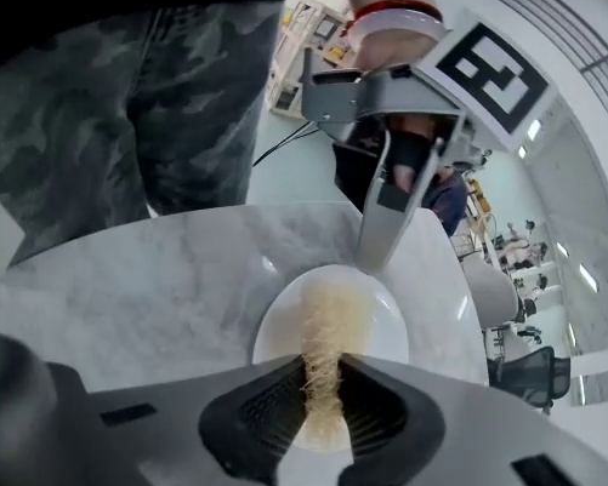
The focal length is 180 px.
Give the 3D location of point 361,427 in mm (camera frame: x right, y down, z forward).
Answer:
(26, 91, 62)

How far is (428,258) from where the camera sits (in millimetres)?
256

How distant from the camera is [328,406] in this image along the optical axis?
0.08 meters

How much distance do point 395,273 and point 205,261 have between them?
196mm

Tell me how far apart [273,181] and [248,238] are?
1.10m

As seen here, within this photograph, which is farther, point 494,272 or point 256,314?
point 494,272

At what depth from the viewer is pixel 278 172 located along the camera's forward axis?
1198mm

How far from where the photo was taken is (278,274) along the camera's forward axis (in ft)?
0.46

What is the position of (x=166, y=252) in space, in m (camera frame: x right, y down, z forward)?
(-0.091, 0.005, 0.110)

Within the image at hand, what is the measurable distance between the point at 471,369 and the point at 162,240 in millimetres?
500

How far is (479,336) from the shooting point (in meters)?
0.28

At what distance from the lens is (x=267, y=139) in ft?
4.22

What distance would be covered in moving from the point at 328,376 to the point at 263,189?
1.13 metres

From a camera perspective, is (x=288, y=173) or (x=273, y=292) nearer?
(x=273, y=292)

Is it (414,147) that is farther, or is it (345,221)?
(345,221)

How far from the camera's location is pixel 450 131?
0.240 ft

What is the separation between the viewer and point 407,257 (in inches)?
8.87
